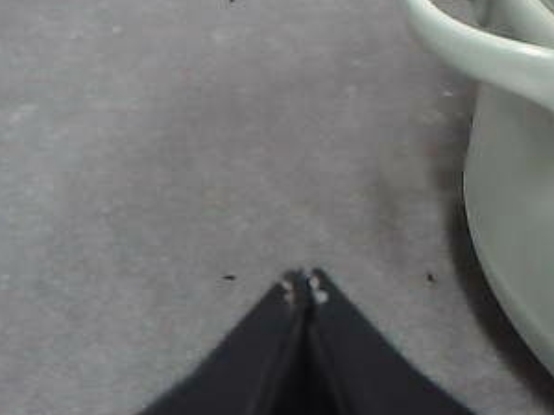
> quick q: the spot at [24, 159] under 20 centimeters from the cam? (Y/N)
N
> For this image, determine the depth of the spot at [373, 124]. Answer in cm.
The spot at [373, 124] has a depth from the camera of 38.7 centimeters.
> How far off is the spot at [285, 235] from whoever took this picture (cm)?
The camera depth at the spot at [285, 235] is 32.8 centimeters.
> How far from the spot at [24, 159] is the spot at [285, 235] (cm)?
The segment joining the spot at [285, 235] and the spot at [24, 159] has a length of 12.5 centimeters.
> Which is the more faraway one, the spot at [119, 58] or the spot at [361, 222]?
Seen from the camera, of the spot at [119, 58] and the spot at [361, 222] the further one is the spot at [119, 58].
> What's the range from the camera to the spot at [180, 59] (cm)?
The spot at [180, 59] is at a depth of 43.8 centimeters.
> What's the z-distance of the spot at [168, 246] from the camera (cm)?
The spot at [168, 246] lies at roughly 32.3 centimeters from the camera.
